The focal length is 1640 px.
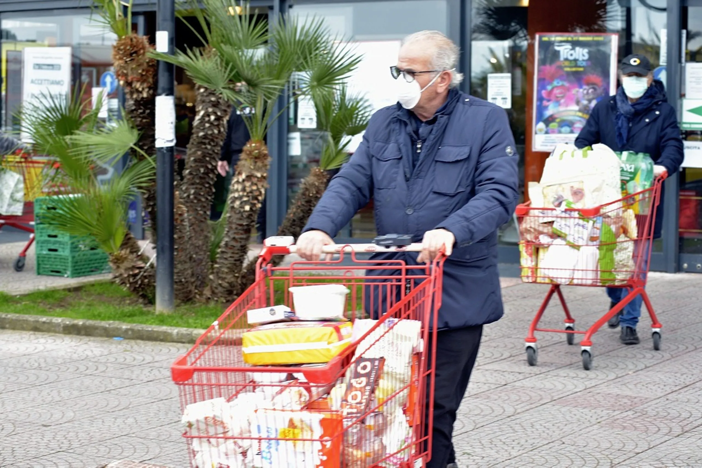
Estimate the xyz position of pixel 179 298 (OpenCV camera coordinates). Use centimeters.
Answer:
(-144, 54, 1379)

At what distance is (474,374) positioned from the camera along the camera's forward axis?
10.5m

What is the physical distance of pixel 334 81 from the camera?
494 inches

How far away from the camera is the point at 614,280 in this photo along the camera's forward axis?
10.8m

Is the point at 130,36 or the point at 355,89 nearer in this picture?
the point at 130,36

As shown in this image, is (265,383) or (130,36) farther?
(130,36)

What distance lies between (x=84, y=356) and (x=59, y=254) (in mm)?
5498

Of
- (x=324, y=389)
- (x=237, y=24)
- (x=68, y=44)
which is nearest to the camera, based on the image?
(x=324, y=389)

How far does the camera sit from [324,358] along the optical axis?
15.6 ft

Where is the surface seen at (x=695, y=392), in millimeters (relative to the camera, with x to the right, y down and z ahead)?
(2027, 932, 9650)

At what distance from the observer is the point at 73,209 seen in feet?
42.1

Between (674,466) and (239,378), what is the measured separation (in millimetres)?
3173

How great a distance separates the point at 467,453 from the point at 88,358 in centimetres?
444

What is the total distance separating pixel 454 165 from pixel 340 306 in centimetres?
84

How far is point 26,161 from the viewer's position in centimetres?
1773

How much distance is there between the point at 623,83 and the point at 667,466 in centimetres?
529

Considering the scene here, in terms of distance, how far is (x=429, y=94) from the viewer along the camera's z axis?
5.85 metres

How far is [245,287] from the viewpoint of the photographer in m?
13.8

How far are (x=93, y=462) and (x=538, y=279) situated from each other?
13.0 ft

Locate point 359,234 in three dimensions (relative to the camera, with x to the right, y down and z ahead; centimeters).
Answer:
(10, 1, 1876)

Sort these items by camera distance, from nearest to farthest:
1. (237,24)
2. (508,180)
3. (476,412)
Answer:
(508,180)
(476,412)
(237,24)

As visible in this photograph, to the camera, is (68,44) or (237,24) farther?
(68,44)

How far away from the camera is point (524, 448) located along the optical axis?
8021mm
